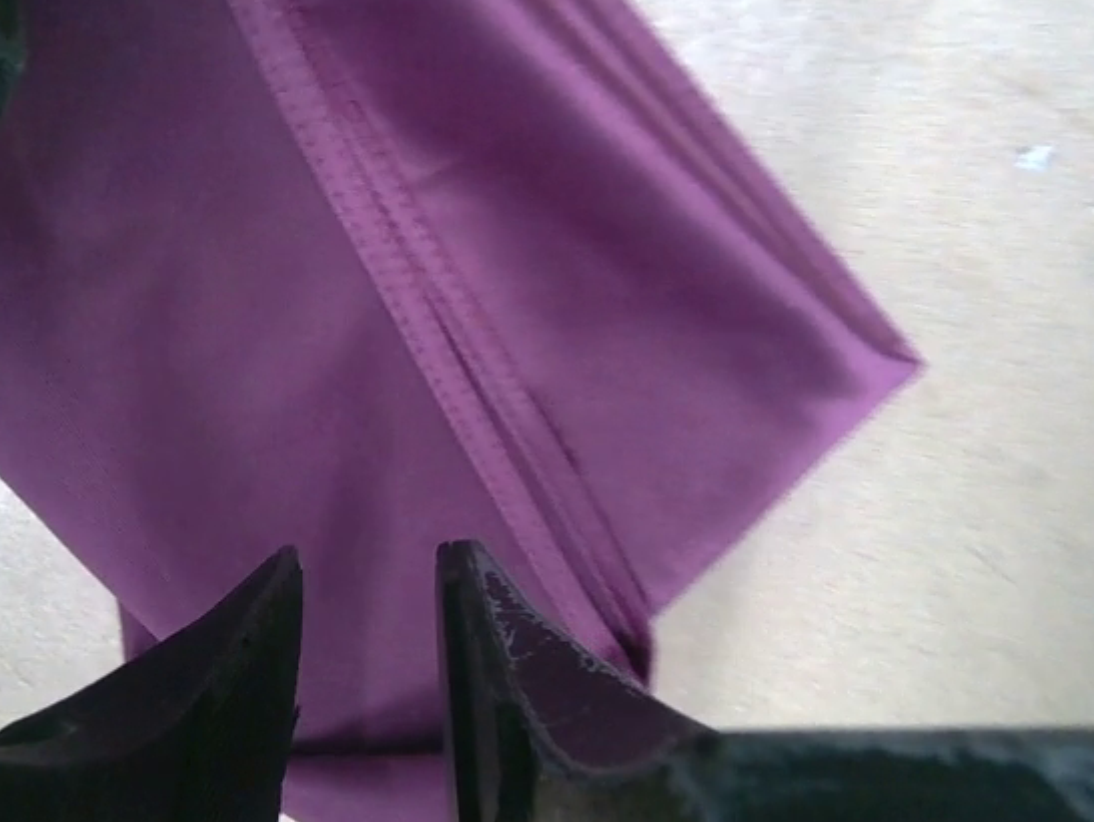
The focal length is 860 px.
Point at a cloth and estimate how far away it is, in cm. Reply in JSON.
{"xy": [369, 285], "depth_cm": 16.5}
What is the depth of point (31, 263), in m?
0.15
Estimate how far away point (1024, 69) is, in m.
0.17
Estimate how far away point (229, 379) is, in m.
0.17
